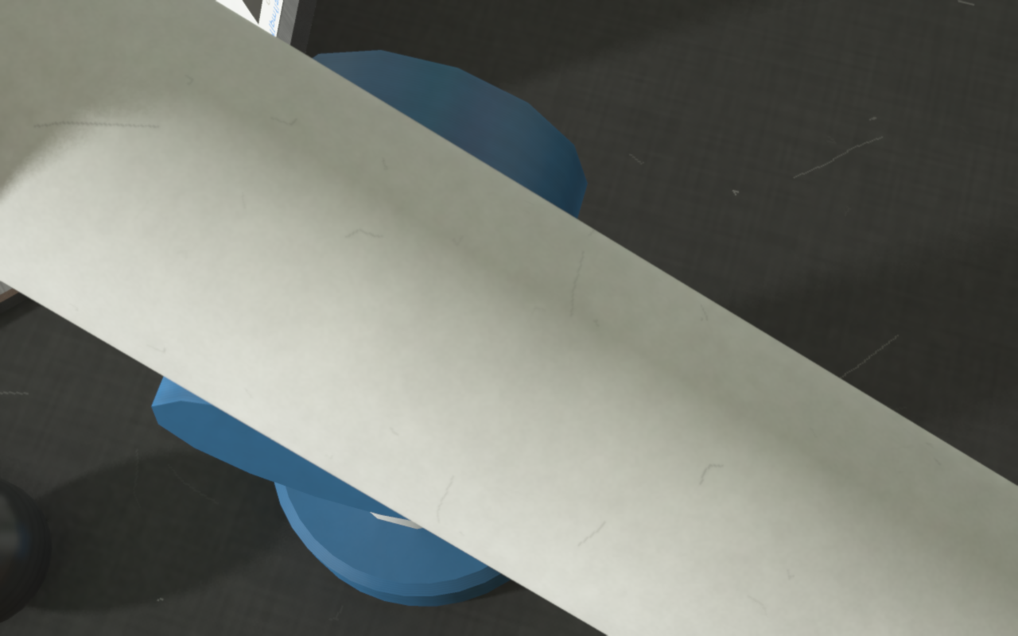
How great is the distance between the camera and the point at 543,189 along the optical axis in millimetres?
292

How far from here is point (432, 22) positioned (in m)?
0.544

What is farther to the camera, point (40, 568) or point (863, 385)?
point (863, 385)

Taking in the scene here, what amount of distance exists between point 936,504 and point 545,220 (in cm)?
8.6

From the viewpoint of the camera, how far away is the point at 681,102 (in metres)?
0.527

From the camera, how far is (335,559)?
42.2cm

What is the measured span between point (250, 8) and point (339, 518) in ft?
0.672

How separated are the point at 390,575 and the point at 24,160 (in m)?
0.256

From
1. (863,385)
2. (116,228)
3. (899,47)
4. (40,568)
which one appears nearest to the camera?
(116,228)

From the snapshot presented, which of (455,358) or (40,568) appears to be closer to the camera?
(455,358)

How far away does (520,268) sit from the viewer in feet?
0.668

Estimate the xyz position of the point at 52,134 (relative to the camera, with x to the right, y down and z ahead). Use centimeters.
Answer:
(-7.5, -3.0, 19.4)

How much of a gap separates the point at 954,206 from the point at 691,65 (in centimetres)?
13.0

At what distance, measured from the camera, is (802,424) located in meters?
0.209

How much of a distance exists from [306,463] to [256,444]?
14mm

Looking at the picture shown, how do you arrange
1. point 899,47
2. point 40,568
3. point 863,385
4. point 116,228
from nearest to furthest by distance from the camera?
point 116,228
point 40,568
point 863,385
point 899,47

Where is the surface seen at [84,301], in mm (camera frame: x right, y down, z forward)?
(-74, -3, 207)

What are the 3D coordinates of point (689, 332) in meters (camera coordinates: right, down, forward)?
(0.032, 0.003, 0.211)

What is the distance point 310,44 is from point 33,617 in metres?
0.271

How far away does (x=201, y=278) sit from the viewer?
197mm

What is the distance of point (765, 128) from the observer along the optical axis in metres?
0.522

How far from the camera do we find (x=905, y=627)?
0.667ft
